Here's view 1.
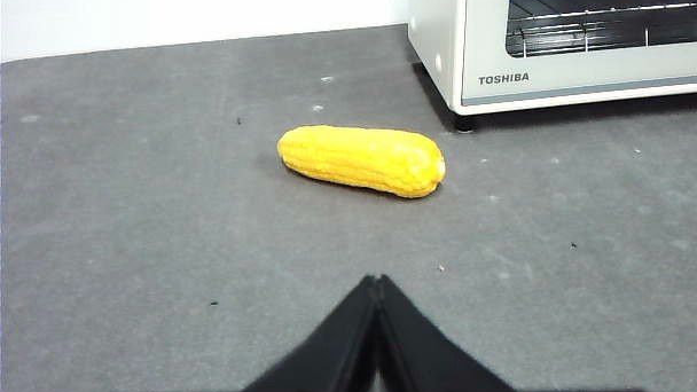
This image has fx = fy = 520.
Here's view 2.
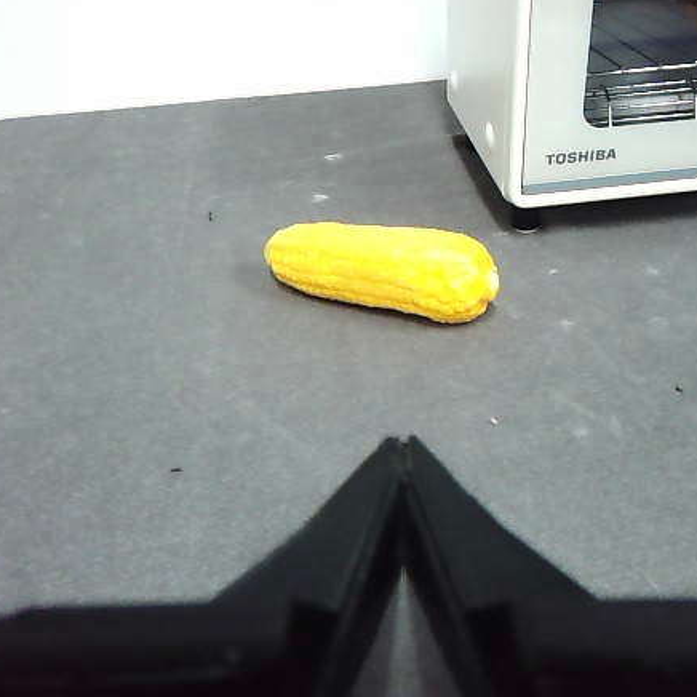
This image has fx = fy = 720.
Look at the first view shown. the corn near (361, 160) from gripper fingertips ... 24.6 cm
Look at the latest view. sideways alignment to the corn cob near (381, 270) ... left: 1.1 cm
